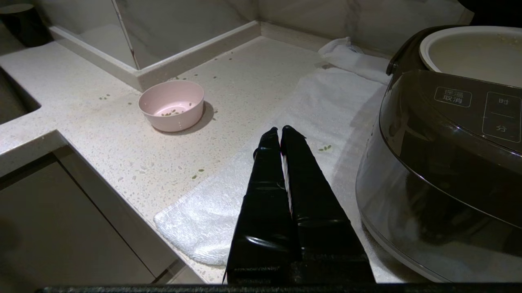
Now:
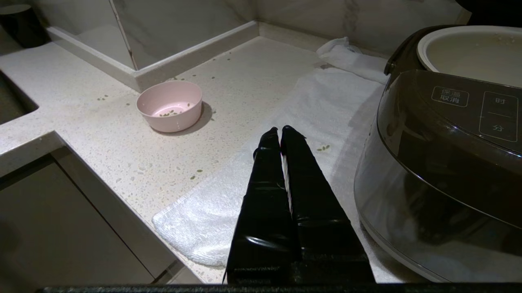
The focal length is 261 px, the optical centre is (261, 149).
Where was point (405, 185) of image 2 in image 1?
[407, 186]
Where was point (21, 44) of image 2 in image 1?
[23, 43]
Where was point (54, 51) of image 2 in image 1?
[56, 50]
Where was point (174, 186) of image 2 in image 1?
[176, 185]
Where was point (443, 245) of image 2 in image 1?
[445, 246]
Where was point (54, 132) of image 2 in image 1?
[56, 131]
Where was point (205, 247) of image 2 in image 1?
[207, 246]
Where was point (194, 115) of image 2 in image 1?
[195, 115]
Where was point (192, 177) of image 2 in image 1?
[194, 177]
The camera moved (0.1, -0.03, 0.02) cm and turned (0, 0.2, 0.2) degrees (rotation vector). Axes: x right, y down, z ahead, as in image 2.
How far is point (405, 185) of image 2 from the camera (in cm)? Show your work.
Match in image 1: (407, 186)
Lens distortion: small
With the camera's turn undone = (407, 186) rotated by (0, -0.2, -0.2) degrees = (406, 185)
Shift in x = 406 - 405 = 1 px, too small to triangulate
Depth ~ 20.3 cm
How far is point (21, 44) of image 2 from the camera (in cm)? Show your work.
Match in image 1: (23, 43)
Lens distortion: small
With the camera's turn undone = (23, 43) rotated by (0, -0.2, -0.2) degrees = (21, 43)
Shift in y = 43 - 44 = -1 px, too small to triangulate
Depth ~ 75.3 cm
